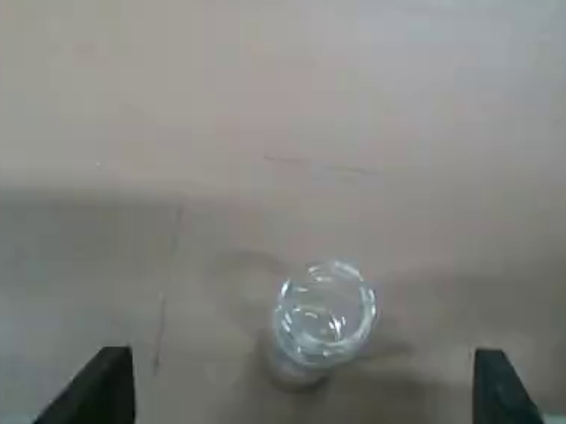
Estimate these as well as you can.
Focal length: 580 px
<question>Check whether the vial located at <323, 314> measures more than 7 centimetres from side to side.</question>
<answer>No.</answer>
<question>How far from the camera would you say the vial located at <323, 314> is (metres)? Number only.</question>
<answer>0.200</answer>
